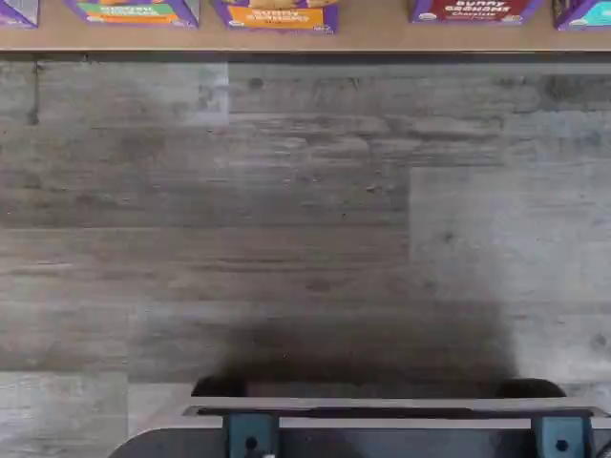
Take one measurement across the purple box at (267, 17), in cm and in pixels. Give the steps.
Real size: about 13.6 cm
Edges: (221, 17), (337, 17)
Apparent size = 337 - 221 = 116 px
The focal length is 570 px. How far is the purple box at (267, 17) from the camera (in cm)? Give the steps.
Depth = focal length * real size / apparent size = 570 * 13.6 / 116 = 66.8 cm
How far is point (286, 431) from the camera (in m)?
0.504
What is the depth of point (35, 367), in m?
0.804
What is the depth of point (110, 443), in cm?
80.2
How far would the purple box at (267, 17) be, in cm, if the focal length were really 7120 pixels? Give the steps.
Depth = focal length * real size / apparent size = 7120 * 13.6 / 116 = 834.8 cm
